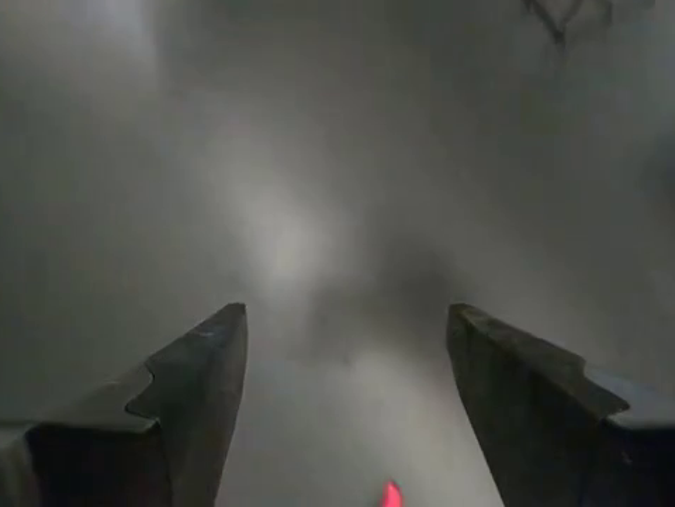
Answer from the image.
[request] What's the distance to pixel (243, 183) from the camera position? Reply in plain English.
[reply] Approximately 10.7 in.
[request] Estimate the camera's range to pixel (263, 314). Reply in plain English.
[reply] That's 10.6 in.
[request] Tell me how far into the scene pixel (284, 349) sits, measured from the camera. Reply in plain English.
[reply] Pixel (284, 349) sits about 10.5 in away.
